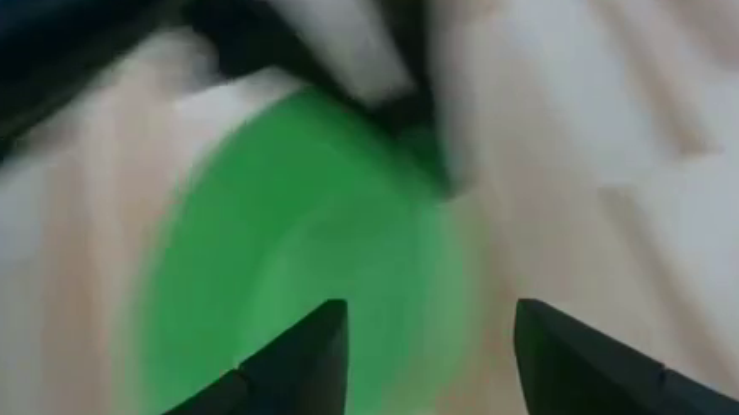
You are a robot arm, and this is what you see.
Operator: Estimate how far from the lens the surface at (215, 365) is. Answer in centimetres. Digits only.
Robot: 22.7
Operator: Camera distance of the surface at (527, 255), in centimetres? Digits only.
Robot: 21.0
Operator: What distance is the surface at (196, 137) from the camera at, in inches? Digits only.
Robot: 10.7
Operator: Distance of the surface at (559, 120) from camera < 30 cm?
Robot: yep
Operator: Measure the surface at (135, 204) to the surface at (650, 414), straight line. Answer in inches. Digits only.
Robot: 10.0
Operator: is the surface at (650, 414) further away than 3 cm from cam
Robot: yep
